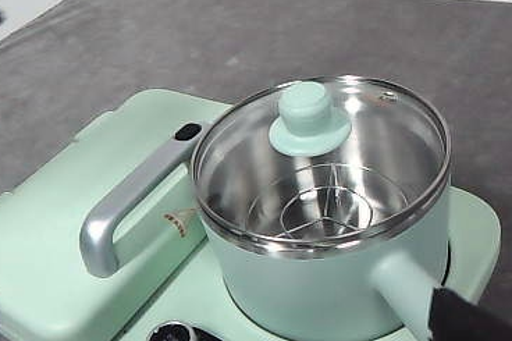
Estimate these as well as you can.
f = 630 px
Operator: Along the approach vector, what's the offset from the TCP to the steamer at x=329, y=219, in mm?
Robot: 253 millimetres in the pointing direction.
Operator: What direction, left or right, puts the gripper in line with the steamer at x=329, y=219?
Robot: Looks like right.
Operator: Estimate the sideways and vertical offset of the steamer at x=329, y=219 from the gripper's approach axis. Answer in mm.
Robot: You'd move 73 millimetres right and 106 millimetres down.
